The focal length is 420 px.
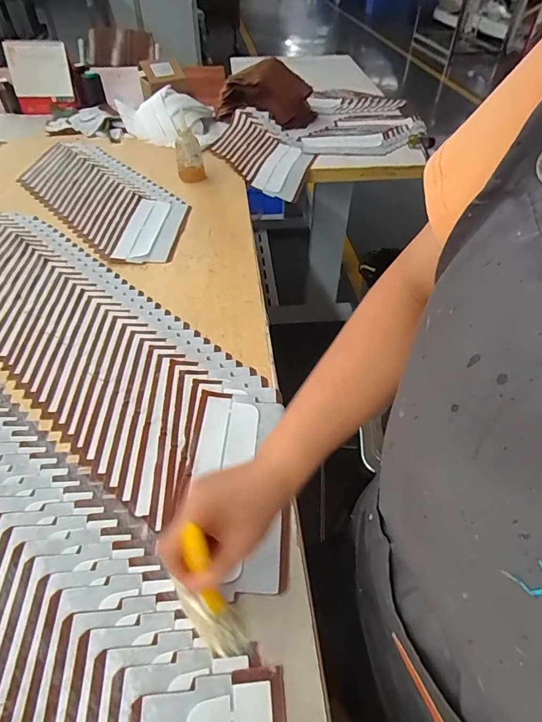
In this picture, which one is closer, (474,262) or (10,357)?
(474,262)

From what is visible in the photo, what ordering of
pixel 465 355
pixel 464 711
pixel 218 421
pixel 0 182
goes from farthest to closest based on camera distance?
pixel 0 182 > pixel 218 421 > pixel 464 711 > pixel 465 355

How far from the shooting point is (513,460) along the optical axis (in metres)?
0.160

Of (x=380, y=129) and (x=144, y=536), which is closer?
(x=144, y=536)

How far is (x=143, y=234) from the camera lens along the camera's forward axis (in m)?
0.827

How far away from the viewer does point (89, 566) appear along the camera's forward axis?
42.0cm

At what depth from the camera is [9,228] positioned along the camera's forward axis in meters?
0.832

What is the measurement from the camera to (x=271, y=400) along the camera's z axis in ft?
1.851

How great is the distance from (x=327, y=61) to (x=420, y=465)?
191.3cm

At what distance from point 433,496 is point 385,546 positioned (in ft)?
0.660

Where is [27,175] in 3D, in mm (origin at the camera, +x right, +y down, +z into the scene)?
(-572, -436, 976)

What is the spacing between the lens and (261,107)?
1.176 m

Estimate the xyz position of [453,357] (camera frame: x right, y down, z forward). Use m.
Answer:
(0.085, -0.001, 0.194)

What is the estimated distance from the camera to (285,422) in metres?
0.346

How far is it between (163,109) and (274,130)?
307 millimetres

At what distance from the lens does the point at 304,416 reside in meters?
0.341

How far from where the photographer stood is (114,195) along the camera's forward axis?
0.934 m

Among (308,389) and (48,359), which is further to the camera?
(48,359)

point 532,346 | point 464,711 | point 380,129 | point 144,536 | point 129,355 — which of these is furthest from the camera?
point 380,129

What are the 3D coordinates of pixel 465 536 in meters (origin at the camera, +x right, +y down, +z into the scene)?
(0.079, 0.071, 0.169)

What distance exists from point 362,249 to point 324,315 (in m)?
0.287

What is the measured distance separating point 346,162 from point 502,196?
0.984m

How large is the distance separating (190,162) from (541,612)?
3.320 ft
